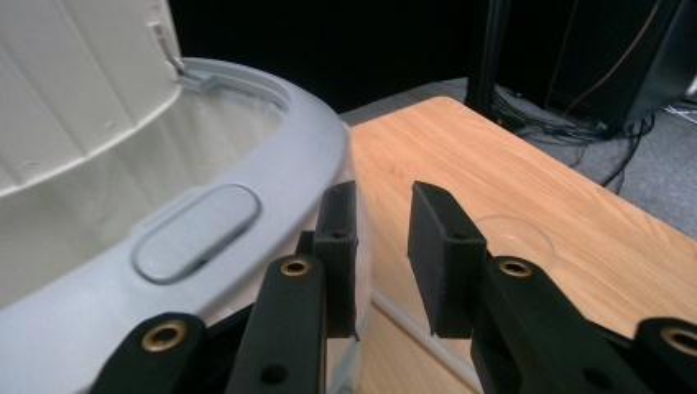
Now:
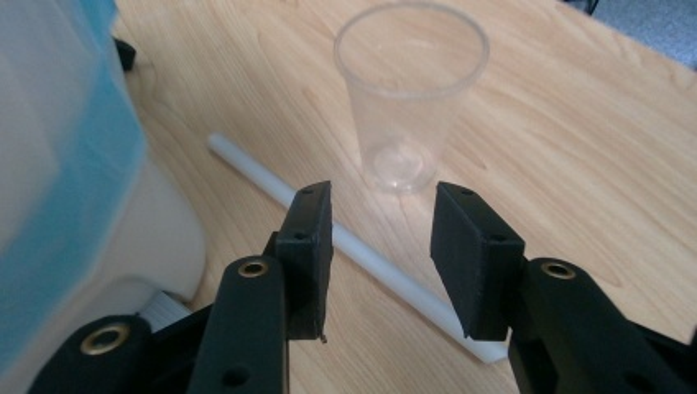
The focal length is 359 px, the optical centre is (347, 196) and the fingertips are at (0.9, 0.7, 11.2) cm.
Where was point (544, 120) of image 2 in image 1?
[595, 281]
